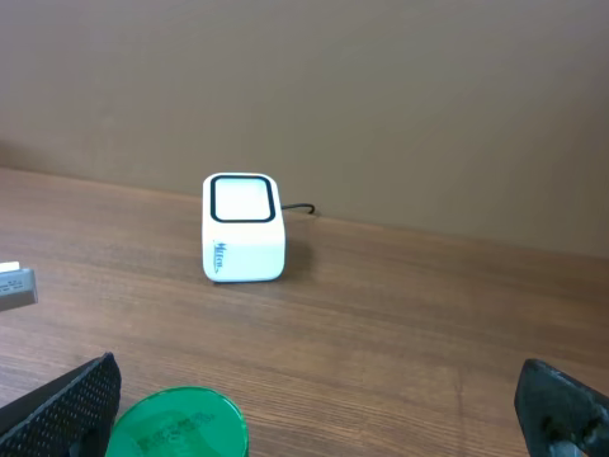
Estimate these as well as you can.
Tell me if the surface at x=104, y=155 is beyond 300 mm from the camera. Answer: Yes.
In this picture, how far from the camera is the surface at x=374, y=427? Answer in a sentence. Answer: The surface at x=374, y=427 is at a depth of 302 mm.
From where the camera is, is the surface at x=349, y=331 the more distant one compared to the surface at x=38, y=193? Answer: No.
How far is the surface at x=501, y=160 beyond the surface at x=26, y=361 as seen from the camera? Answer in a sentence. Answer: Taking the surface at x=26, y=361 as the reference, the surface at x=501, y=160 is farther away by 215 mm.
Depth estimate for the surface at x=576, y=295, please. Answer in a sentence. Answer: The range from the camera to the surface at x=576, y=295 is 486 mm.
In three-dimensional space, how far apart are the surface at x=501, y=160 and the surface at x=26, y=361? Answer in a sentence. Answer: distance from the surface at x=501, y=160 to the surface at x=26, y=361 is roughly 575 mm
